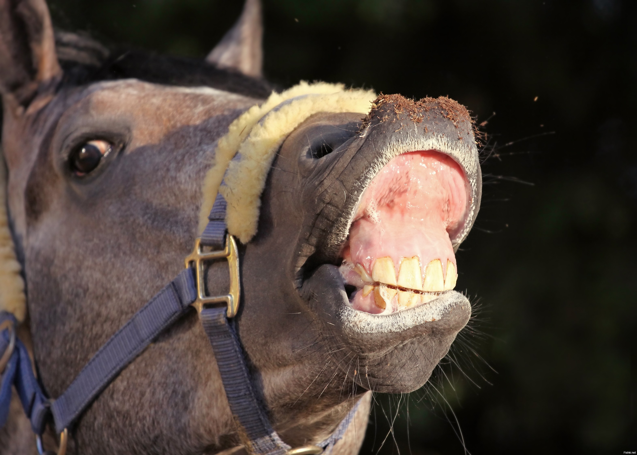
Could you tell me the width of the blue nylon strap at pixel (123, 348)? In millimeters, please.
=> Maybe 27 mm.
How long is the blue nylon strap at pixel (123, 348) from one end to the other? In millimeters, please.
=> Looks like 185 mm.
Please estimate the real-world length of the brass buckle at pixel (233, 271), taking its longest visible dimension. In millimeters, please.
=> Best guess, 69 mm.
